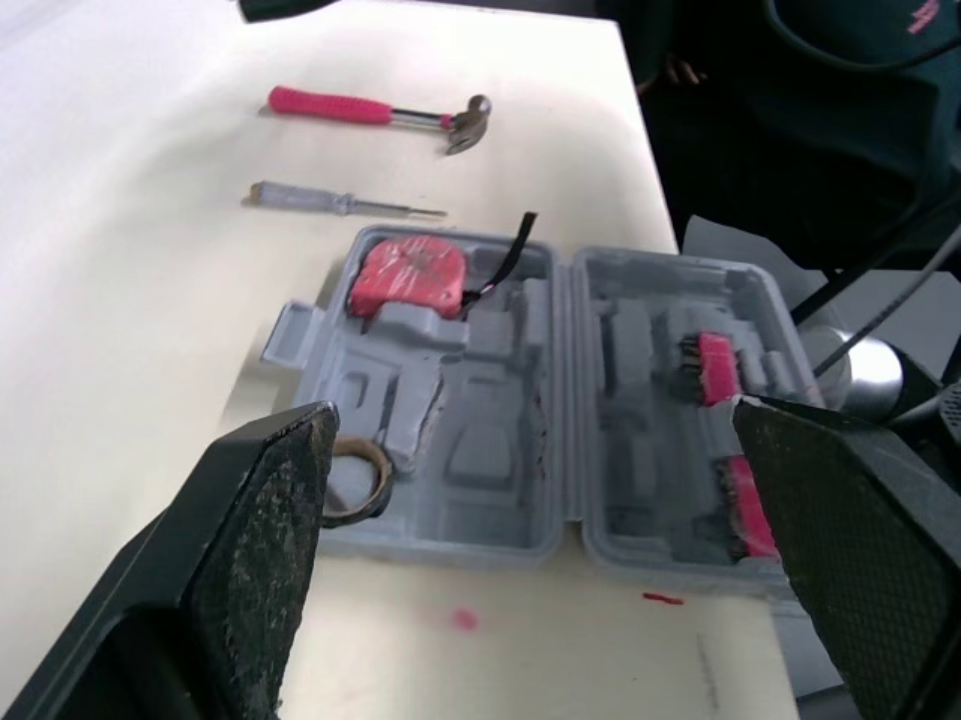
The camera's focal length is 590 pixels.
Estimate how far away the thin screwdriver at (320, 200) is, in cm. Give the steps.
Real size ~ 13.0 cm
Opposite edges: (250, 192), (445, 216)
Size in the image = sqrt((445 - 250)**2 + (216 - 192)**2) = 196 px
Depth = focal length * real size / size in the image = 590 * 13.0 / 196 = 39.1 cm
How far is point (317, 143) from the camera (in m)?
0.44
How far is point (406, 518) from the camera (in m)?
0.24
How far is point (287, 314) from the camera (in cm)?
29.1
